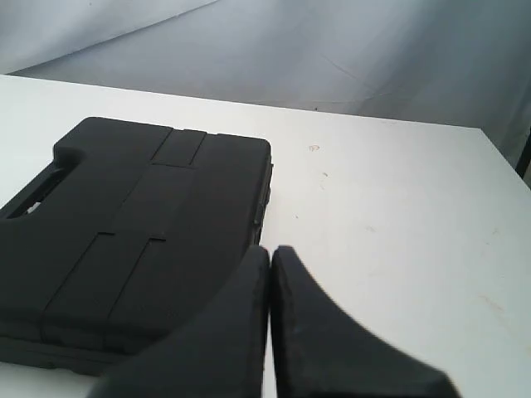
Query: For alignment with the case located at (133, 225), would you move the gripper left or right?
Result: left
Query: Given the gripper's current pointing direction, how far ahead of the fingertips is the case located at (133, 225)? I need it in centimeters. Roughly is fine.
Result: 18
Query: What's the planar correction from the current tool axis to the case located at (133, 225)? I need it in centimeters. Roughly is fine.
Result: left: 10 / down: 7
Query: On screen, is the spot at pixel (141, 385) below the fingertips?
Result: yes
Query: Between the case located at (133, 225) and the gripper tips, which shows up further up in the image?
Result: the case located at (133, 225)
